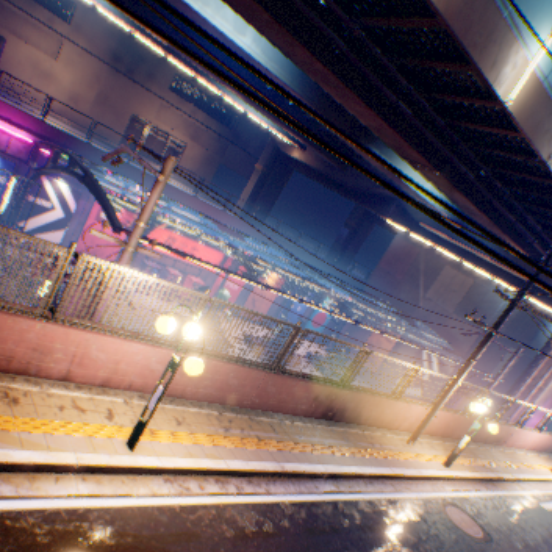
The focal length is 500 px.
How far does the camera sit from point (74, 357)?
805 centimetres

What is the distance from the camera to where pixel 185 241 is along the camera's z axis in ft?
115

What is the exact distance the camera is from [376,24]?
14.2m

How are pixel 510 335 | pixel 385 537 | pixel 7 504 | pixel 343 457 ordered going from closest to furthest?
pixel 7 504 → pixel 385 537 → pixel 343 457 → pixel 510 335

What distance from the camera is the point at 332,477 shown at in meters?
10.4

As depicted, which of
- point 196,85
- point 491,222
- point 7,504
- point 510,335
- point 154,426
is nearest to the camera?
point 7,504

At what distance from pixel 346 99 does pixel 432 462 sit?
38.3ft

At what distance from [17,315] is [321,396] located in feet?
24.0

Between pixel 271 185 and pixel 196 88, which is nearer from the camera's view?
pixel 271 185

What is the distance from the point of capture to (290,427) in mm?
11226

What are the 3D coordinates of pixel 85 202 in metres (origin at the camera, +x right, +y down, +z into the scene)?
(-11.27, -4.05, 30.60)

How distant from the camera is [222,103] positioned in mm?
55221

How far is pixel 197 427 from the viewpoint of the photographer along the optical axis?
9.06m

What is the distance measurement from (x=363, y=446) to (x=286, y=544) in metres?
5.48

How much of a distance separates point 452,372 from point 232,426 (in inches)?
1316

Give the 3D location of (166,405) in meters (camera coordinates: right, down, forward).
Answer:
(-2.08, 2.51, 9.22)

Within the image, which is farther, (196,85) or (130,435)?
(196,85)

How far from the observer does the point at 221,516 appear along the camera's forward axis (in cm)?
731

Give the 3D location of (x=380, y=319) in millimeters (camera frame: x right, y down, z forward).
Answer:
(9266, 4176, 44216)

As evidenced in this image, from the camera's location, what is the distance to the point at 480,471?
52.3ft

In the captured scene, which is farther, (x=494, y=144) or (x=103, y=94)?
(x=103, y=94)

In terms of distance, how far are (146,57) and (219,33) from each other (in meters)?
33.7

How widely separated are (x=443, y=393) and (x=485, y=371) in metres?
31.3
